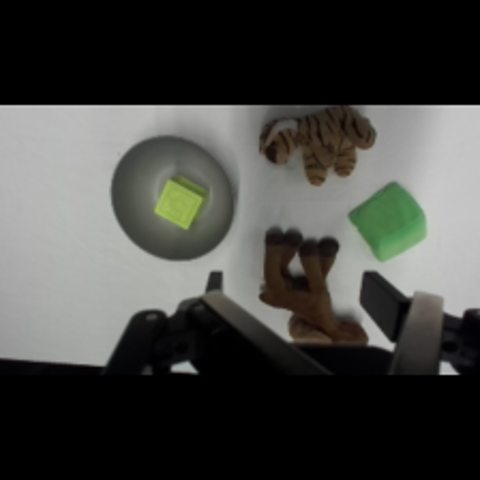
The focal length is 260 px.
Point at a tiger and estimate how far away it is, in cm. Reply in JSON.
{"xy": [320, 140], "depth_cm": 31.8}
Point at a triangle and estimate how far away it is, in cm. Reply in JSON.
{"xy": [388, 221], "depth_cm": 36.2}
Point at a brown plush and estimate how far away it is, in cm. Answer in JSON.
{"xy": [301, 288], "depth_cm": 40.7}
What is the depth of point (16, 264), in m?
0.49
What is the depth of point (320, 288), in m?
0.40
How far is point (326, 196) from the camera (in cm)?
40.1
